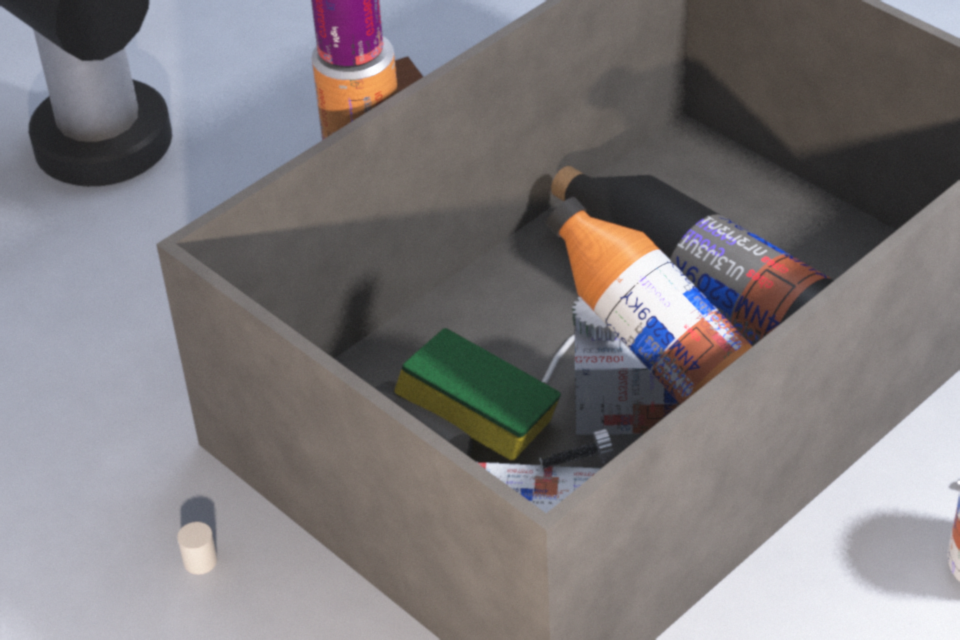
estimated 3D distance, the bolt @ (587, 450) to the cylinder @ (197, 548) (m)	0.30
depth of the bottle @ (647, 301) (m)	1.44
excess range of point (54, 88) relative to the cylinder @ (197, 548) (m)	0.32
